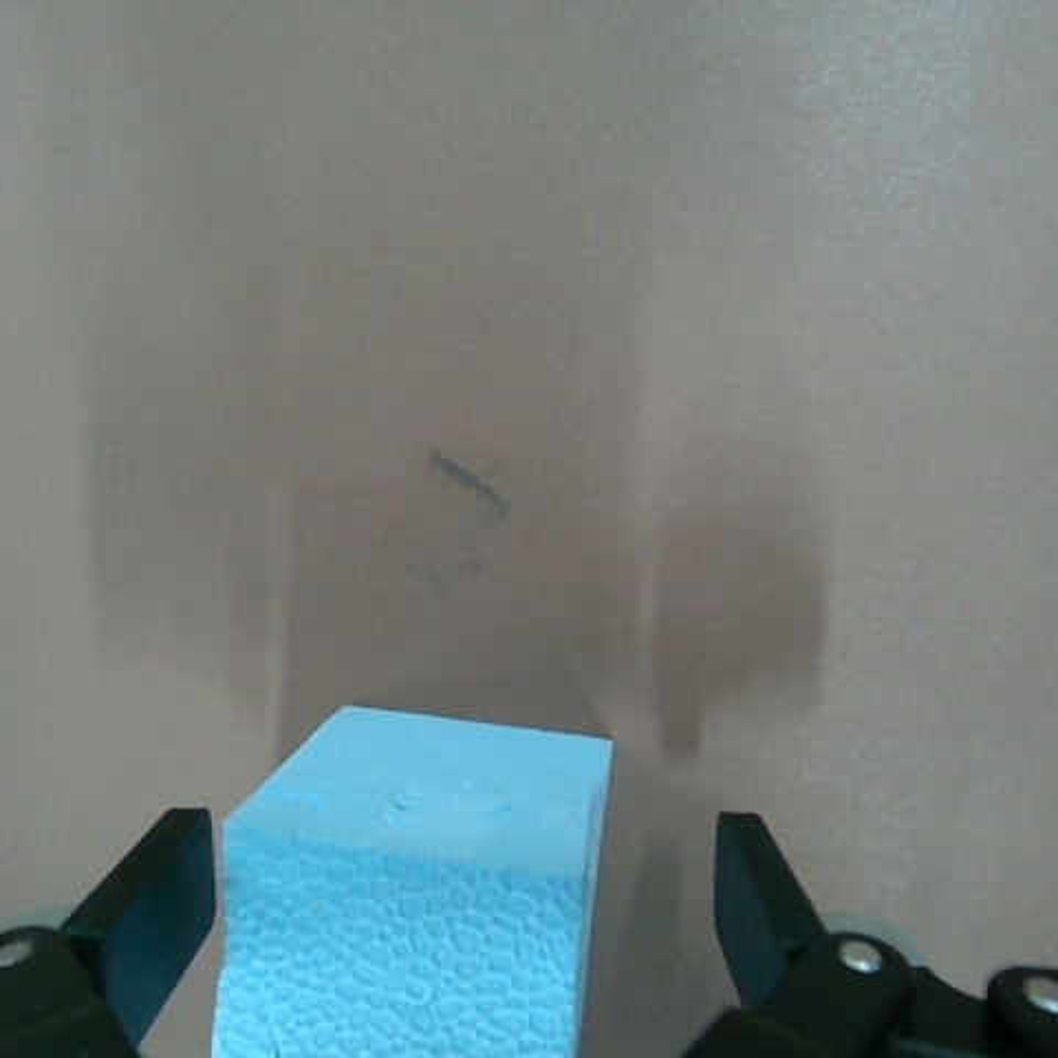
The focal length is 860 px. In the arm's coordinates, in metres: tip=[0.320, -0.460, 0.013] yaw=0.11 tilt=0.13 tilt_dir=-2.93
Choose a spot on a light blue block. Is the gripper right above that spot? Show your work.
Light blue block: at (411, 865)
Where the gripper would land: (464, 861)
Error right in the image ≈ -0.001 m
Error up in the image ≈ 0.017 m
Image right, in the arm's axes = (cos(yaw), sin(yaw)) = (cos(0.11), sin(0.11)) = (0.994, 0.110)
Image up, in the arm's axes = (-sin(yaw), cos(yaw)) = (-0.110, 0.994)
Move = error right × image right + error up × image up = -0.001 × (0.994, 0.110) + 0.017 × (-0.110, 0.994) = (-0.003, 0.017) m
New position = tip + move = (0.320, -0.460) + (-0.003, 0.017) = (0.317, -0.443) m
Length of the move = √((-0.003)² + 0.017²) = 0.017 m
Lined up (within 0.02 m)? 0.017 < 0.02, so yes
